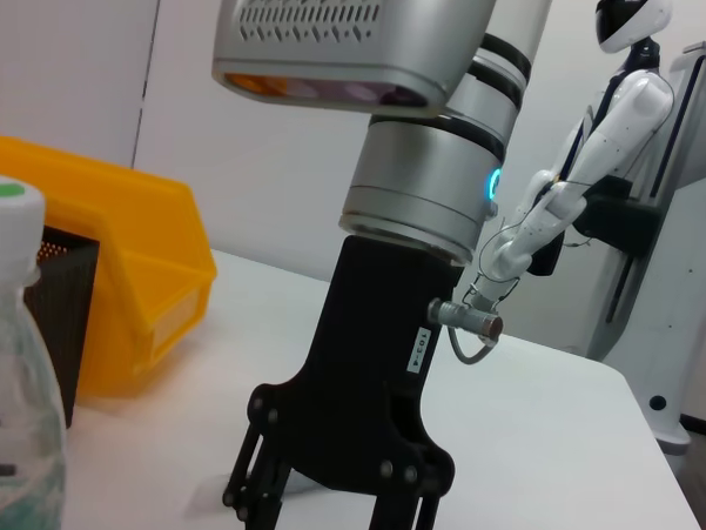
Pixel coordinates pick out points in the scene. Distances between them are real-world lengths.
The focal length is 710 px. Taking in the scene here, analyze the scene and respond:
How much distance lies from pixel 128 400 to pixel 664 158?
180.1cm

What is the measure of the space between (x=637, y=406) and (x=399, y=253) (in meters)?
0.495

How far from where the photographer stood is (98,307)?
399 mm

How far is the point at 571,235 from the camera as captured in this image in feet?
8.182

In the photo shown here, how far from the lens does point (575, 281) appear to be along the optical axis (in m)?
2.588

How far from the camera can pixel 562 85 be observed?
2.552 m

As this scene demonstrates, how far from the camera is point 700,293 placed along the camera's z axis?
193.4 cm

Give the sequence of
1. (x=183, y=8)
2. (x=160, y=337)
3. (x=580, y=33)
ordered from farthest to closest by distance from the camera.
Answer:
(x=580, y=33) → (x=183, y=8) → (x=160, y=337)

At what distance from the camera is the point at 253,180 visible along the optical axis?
830mm

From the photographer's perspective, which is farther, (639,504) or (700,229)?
(700,229)

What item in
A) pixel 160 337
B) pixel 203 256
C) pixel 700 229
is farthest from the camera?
pixel 700 229

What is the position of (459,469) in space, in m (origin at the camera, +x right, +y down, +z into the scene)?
(0.069, 0.133, 0.464)

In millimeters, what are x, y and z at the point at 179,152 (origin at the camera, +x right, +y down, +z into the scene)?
(-202, -131, 834)

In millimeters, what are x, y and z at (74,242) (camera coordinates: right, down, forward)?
(-146, -12, 377)

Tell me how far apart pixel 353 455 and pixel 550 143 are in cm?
250.7

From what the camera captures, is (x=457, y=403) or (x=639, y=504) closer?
(x=639, y=504)

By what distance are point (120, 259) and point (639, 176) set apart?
1.875m

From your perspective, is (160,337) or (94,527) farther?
(160,337)

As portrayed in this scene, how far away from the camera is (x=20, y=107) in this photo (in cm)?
62.2

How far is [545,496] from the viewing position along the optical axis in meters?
0.458

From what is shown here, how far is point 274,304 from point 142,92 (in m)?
0.314

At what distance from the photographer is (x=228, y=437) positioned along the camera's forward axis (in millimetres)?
435

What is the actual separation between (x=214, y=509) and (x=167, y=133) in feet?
1.841
